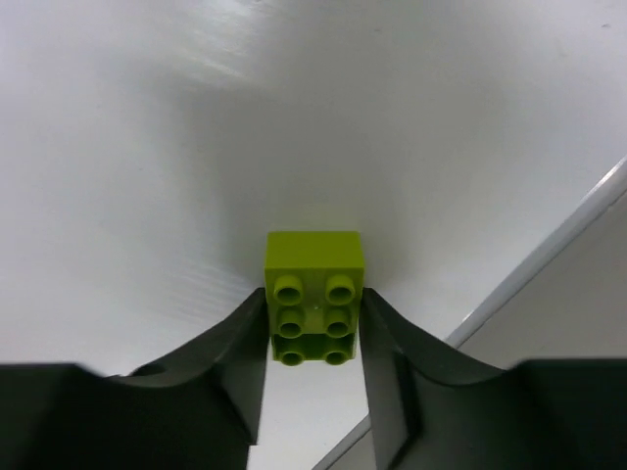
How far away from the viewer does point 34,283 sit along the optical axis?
14.0cm

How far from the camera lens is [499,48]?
0.10m

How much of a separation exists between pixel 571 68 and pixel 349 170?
66mm

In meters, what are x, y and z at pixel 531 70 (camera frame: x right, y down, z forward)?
(0.056, -0.045, 0.102)

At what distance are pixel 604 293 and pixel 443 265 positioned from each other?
0.08 metres

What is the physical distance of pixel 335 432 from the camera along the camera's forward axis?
21.5 cm

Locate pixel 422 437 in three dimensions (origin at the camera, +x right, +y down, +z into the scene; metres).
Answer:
(0.016, 0.031, 0.060)

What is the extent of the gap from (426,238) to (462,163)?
2.9 cm

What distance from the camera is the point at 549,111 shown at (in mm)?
109

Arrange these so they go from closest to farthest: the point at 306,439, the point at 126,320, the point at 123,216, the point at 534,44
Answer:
the point at 534,44 → the point at 123,216 → the point at 126,320 → the point at 306,439

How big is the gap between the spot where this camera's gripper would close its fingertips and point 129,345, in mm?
83

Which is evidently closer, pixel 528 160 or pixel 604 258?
pixel 528 160

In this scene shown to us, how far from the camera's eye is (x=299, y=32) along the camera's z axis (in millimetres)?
94

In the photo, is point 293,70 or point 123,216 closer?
point 293,70

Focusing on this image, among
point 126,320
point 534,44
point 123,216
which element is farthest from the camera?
point 126,320

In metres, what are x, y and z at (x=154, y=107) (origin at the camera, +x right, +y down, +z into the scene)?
(-0.045, -0.036, 0.104)

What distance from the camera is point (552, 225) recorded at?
134 millimetres

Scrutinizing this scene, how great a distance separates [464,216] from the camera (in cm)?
13.0

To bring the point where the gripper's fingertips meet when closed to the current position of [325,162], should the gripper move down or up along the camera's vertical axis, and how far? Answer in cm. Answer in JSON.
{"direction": "up", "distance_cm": 4.5}

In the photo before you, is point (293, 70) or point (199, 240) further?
point (199, 240)

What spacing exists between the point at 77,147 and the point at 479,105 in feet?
0.38

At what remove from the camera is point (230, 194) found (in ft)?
0.40

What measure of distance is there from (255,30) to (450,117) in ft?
0.19

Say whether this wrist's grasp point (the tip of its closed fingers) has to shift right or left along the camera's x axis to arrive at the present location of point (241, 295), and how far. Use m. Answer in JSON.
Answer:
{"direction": "left", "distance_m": 0.027}

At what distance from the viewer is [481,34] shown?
96 mm

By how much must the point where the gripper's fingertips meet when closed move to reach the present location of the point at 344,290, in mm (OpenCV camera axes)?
(11, -5, -22)

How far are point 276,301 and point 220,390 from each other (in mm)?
53
